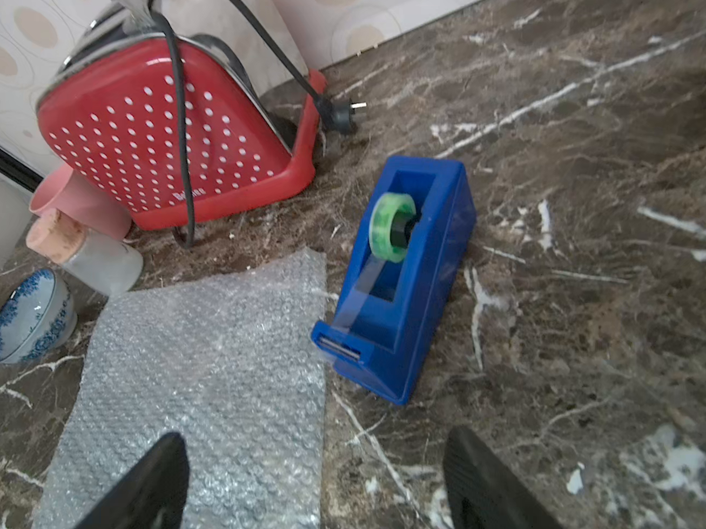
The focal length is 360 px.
To line up the gripper with the blue tape dispenser, which way, right or left, should the gripper be moved in the camera's view?
A) right
B) left
-> A
Which sideways error, left or right from the camera's view, does the blue tape dispenser have when the gripper is the reference?
A) right
B) left
-> A
